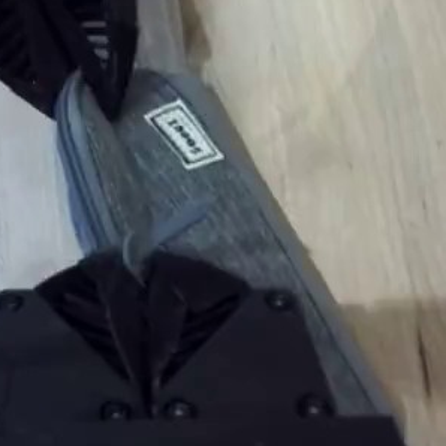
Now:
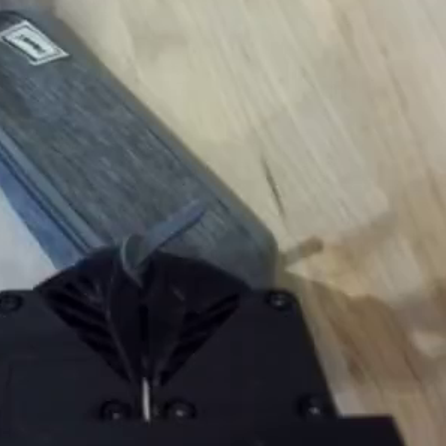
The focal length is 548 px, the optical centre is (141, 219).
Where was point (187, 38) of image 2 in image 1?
[355, 161]
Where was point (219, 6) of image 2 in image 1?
[402, 137]
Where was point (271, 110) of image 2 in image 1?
[439, 275]
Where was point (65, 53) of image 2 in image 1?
[219, 153]
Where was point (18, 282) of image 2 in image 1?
hidden
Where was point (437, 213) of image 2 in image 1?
out of view
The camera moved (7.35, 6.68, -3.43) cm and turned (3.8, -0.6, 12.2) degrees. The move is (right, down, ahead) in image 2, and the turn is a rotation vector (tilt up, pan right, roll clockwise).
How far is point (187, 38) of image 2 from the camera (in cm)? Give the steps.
In image 1: (355, 161)
Lens distortion: small
Corrected for the turn = (355, 161) rotated by (-3.8, 0.6, -12.2) degrees = (347, 153)
Parallax in x = 347 - 187 = 160 px
Pixels from centre = 347 - 141 = 206 px
Depth = (focal length · move right - pixels from centre · move ahead) / parallax = (548 · 7.35 - 206 · (-3.43)) / 160 = (4027.8 - (-706.58)) / 160 = 4734.38 / 160 = 29.6 cm
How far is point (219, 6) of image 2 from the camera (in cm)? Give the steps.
In image 1: (402, 137)
Lens distortion: small
Corrected for the turn = (402, 137) rotated by (-3.8, 0.6, -12.2) degrees = (387, 120)
Parallax in x = 387 - 219 = 168 px
Pixels from centre = 387 - 141 = 246 px
Depth = (focal length · move right - pixels from centre · move ahead) / parallax = (548 · 7.35 - 246 · (-3.43)) / 168 = (4027.8 - (-843.78)) / 168 = 4871.58 / 168 = 29.0 cm
